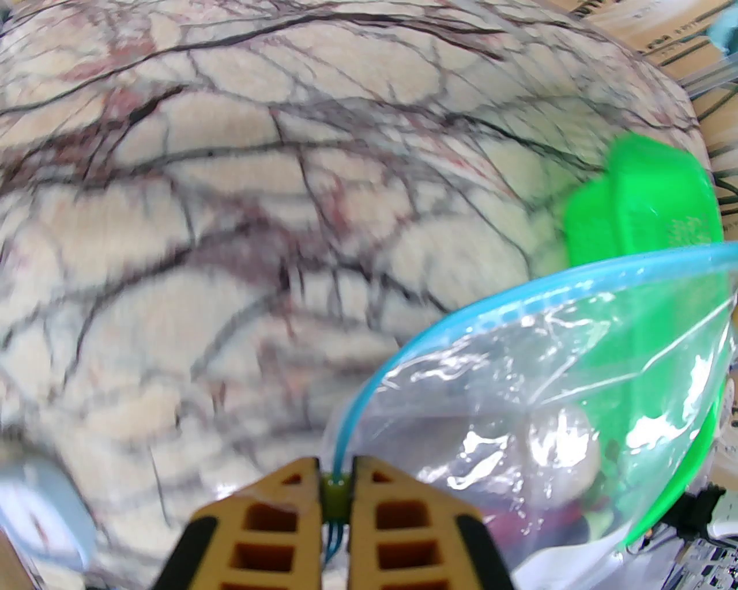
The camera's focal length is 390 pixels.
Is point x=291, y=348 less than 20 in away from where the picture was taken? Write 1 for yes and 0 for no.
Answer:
1
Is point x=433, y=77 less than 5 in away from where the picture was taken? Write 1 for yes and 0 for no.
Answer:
0
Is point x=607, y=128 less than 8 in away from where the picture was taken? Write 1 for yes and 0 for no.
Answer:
0
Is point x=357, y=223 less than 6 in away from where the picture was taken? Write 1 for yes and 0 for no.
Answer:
0
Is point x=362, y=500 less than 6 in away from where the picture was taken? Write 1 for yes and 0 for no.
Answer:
1
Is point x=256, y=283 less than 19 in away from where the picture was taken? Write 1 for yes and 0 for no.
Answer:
1
